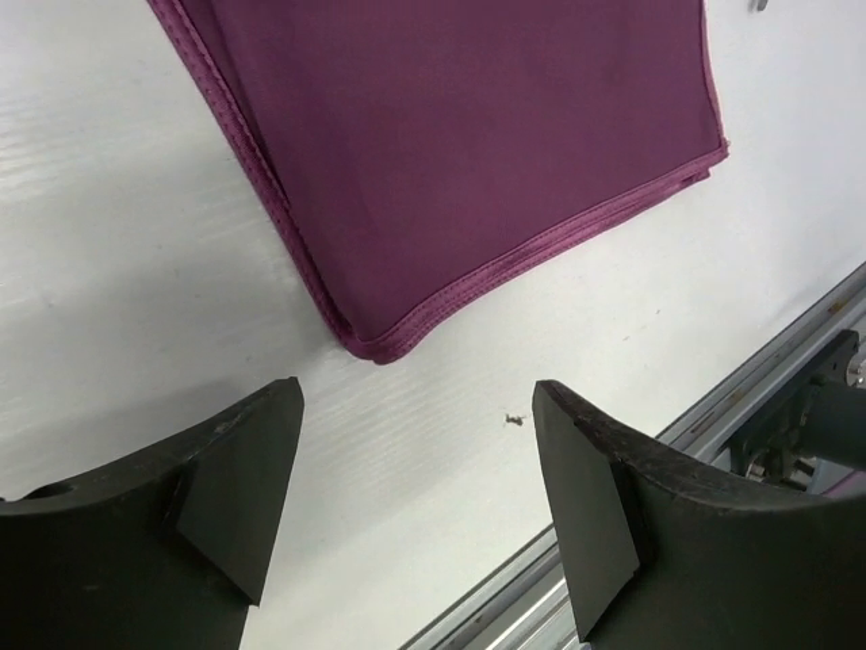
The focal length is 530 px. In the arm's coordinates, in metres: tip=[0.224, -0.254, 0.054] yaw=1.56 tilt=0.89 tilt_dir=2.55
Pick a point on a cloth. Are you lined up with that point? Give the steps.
Cloth: pixel (428, 145)
Where the gripper would land if lowered vertically: (341, 357)
Gap right in the image ≈ 0.034 m
Gap up in the image ≈ 0.075 m
Image right, in the arm's axes = (cos(yaw), sin(yaw)) = (cos(1.56), sin(1.56)) = (0.011, 1.000)
Image up, in the arm's axes = (-sin(yaw), cos(yaw)) = (-1.000, 0.011)
Move = gap right × image right + gap up × image up = 0.034 × (0.011, 1.000) + 0.075 × (-1.000, 0.011) = (-0.075, 0.035) m
New position = tip + move = (0.224, -0.254) + (-0.075, 0.035) = (0.149, -0.219) m
Length of the move = √((-0.075)² + 0.035²) = 0.083 m
Lined up (within 0.02 m)? 0.083 ≥ 0.02, so no
